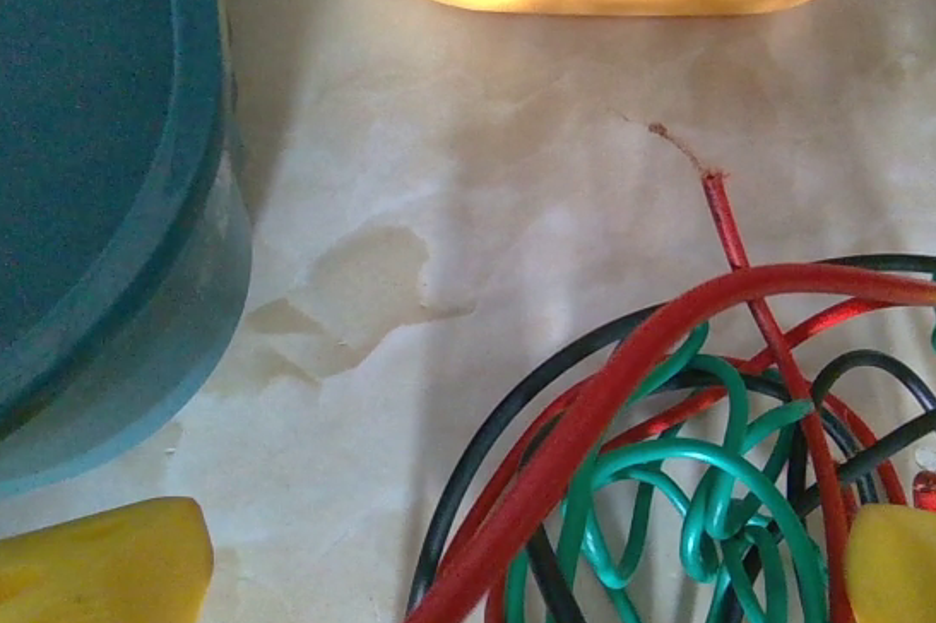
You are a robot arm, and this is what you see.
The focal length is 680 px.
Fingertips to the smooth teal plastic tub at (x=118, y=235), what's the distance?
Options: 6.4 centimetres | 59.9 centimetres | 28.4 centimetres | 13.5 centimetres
6.4 centimetres
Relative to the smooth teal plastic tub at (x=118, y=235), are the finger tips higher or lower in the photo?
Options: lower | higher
lower
